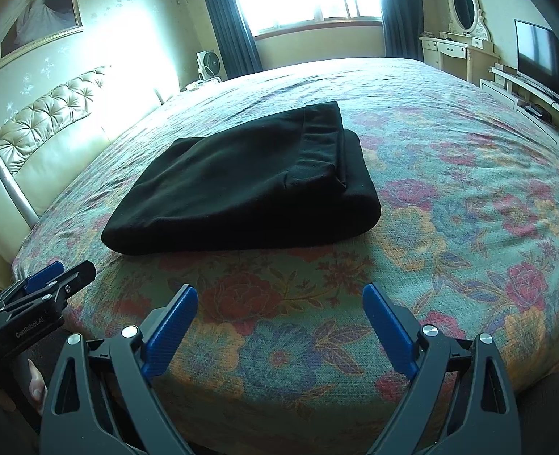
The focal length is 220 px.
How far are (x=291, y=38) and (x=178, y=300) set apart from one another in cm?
323.3

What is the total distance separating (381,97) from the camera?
1.487ft

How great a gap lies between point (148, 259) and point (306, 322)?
0.200 meters

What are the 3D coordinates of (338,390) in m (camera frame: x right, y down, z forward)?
(0.038, 0.105, 0.111)

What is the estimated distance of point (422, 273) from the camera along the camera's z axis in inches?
6.00

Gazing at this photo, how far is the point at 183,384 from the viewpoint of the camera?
0.130 m

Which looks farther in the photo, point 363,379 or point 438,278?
point 438,278

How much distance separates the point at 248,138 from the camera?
261 mm

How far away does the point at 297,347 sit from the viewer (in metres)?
0.139

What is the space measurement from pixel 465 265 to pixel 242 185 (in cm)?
22.1

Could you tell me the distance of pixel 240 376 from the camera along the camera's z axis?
0.131m

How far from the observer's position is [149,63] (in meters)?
1.218

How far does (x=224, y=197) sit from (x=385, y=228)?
15.4 centimetres

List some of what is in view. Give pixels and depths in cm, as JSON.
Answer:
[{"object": "waistband", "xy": [322, 145], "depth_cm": 21.6}]

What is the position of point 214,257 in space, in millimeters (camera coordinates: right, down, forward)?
(-65, 30, 215)

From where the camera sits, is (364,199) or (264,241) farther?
(264,241)

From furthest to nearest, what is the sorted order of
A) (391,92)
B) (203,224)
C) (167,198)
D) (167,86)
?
(167,86) → (391,92) → (167,198) → (203,224)

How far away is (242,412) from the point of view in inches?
4.39
